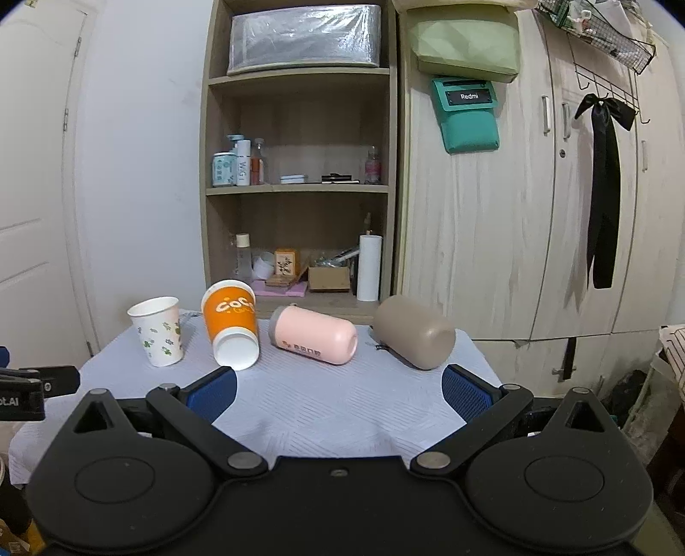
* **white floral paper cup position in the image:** <159, 331>
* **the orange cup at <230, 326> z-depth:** 388 mm
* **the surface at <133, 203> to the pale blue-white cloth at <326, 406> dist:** 1222 mm
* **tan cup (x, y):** <417, 331>
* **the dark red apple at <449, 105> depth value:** Dark red apple not visible
